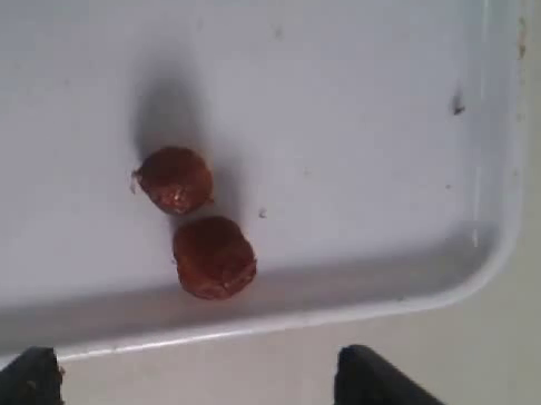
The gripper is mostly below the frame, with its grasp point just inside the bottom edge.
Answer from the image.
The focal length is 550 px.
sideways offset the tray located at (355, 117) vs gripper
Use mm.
right 53 millimetres
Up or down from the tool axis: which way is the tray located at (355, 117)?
up
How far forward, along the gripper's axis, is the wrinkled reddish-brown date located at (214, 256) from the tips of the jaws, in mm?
57 millimetres
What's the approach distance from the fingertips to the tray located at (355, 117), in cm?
8.5 centimetres
